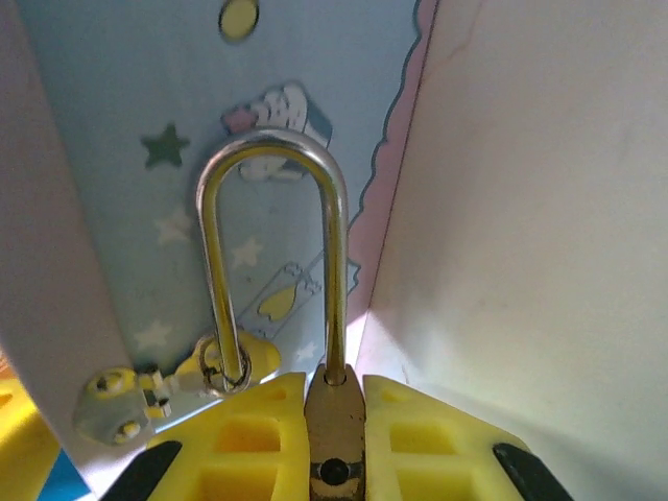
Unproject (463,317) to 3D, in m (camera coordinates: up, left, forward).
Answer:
(-0.014, -0.026, 0.081)

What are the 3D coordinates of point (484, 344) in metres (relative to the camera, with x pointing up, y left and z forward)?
(-0.018, -0.029, 0.078)

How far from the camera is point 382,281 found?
101 millimetres

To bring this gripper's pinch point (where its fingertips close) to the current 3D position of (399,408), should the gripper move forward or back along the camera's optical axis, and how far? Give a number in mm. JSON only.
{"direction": "back", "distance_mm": 19}

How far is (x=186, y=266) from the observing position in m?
0.07

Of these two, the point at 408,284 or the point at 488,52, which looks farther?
the point at 408,284

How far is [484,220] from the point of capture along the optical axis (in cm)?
7.0

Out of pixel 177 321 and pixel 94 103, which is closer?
pixel 94 103

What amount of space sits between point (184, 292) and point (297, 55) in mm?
46

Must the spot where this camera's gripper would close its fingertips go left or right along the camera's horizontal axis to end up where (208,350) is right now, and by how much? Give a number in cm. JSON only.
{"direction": "left", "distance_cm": 2.8}

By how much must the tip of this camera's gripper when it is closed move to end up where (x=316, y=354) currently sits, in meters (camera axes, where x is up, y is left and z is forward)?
(0.006, 0.005, 0.014)

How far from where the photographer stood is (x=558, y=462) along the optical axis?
72 millimetres

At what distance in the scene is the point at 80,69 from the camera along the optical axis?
0.162ft

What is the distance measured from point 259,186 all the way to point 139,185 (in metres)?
0.02

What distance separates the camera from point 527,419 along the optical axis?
0.07 metres

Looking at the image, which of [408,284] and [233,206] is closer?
[233,206]

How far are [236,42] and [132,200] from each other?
0.092 feet

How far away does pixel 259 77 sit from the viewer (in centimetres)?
6.0

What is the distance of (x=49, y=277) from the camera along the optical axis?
0.06 metres

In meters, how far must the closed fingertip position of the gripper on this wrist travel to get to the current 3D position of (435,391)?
0.02

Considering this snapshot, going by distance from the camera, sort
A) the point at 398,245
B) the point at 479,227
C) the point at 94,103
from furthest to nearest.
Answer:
1. the point at 398,245
2. the point at 479,227
3. the point at 94,103

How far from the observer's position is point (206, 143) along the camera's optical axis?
0.06 metres

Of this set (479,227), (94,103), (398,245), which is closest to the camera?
(94,103)

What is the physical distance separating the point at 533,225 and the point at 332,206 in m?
0.03

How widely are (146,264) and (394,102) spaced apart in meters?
0.05

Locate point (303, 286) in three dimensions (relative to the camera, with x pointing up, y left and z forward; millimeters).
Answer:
(-8, 6, 89)

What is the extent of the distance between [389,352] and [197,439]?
5.8 centimetres
